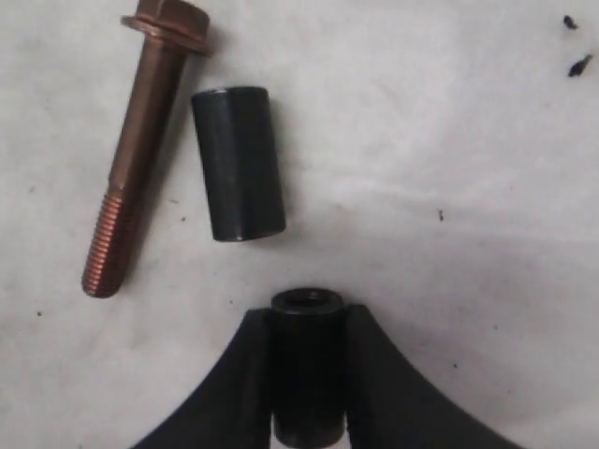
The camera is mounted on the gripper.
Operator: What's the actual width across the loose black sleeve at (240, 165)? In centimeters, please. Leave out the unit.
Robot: 1.7
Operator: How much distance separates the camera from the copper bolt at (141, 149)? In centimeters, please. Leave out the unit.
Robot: 10.7
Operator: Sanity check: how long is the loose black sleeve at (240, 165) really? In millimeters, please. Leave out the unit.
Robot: 33
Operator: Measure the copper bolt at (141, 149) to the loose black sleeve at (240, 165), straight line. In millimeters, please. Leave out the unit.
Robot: 25
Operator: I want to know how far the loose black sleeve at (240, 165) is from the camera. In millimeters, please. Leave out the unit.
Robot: 100
